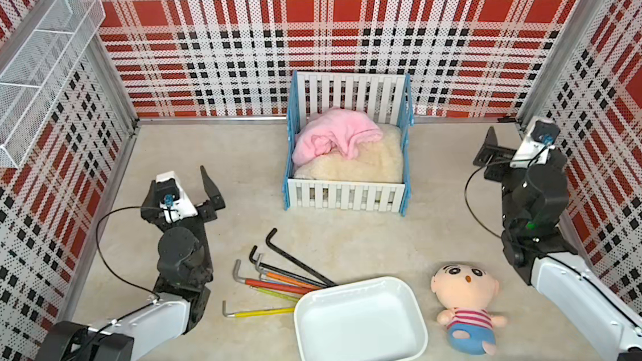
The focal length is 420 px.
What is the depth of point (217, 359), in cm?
82.7
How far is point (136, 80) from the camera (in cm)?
118.0
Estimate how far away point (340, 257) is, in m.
0.958
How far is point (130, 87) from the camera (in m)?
1.199
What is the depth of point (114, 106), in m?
1.187
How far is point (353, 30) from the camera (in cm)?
106.8
